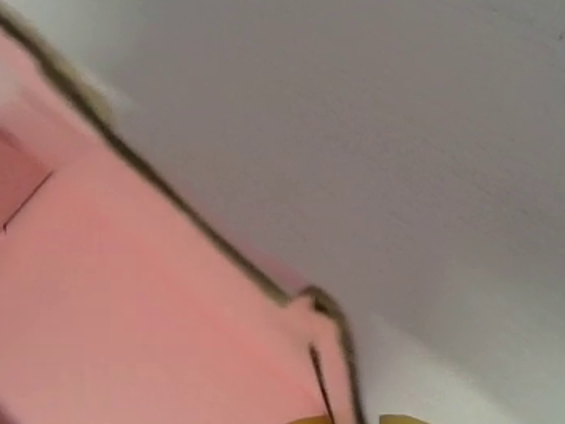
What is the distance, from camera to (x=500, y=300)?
198 mm

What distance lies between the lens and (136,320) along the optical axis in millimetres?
230

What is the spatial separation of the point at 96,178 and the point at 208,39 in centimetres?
6.8

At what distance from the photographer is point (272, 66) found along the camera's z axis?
0.771 feet

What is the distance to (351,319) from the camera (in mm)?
210

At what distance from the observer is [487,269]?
0.659 ft

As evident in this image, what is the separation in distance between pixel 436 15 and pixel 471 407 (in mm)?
136

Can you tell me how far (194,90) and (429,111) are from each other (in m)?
0.090

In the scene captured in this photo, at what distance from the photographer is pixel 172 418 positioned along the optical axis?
0.721 ft

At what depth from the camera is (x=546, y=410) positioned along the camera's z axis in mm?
188

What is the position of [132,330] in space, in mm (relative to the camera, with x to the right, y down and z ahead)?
(-53, 42, 230)

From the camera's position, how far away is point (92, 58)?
0.257 m

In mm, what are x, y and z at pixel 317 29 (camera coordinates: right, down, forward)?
(13, -68, 233)

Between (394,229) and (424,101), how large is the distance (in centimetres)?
4.7

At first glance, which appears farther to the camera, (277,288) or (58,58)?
(58,58)

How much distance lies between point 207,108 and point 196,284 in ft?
0.217

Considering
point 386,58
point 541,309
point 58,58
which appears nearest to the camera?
point 541,309

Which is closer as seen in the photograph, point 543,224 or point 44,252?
point 543,224

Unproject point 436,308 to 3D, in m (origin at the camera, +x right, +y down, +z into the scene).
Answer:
(0.051, 0.032, 0.203)

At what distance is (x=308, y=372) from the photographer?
210 millimetres

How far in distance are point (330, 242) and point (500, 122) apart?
0.072 metres

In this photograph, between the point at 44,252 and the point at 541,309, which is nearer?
the point at 541,309

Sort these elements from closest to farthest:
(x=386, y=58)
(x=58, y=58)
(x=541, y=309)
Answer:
(x=541, y=309), (x=386, y=58), (x=58, y=58)
